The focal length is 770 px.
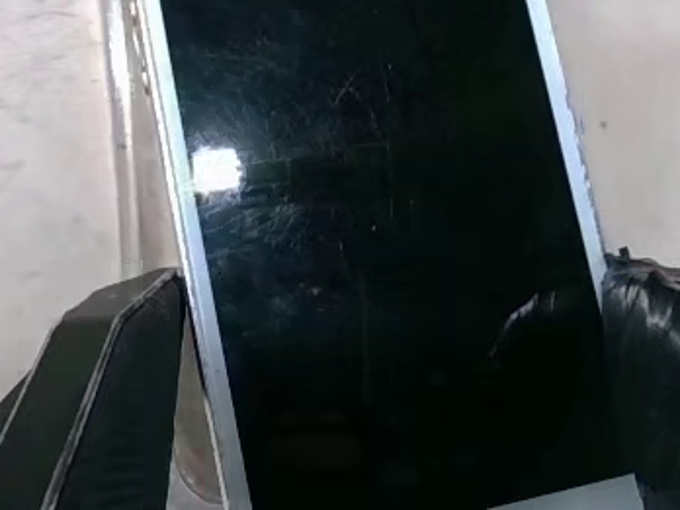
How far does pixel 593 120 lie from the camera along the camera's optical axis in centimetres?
12.6

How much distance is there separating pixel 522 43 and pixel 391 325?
1.67 inches

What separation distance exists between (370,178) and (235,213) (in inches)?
0.70

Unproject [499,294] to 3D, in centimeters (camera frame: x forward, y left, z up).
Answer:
(9.8, -2.0, -0.5)

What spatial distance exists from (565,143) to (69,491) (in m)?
0.074

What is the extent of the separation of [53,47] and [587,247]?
78 millimetres

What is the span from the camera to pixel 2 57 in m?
0.105

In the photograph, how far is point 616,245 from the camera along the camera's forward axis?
0.125m

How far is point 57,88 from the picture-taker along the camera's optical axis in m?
0.106

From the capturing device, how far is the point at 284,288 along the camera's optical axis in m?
0.096

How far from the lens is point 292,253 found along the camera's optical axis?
0.316ft

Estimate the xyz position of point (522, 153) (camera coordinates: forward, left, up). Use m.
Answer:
(0.102, -0.024, 0.013)

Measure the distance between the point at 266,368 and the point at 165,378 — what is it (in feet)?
0.040

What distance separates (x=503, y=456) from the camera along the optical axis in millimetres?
96

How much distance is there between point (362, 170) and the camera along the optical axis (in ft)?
0.324

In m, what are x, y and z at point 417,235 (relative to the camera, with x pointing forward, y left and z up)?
(0.098, -0.010, 0.003)

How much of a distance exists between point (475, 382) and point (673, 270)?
0.027 m

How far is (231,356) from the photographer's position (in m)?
0.094
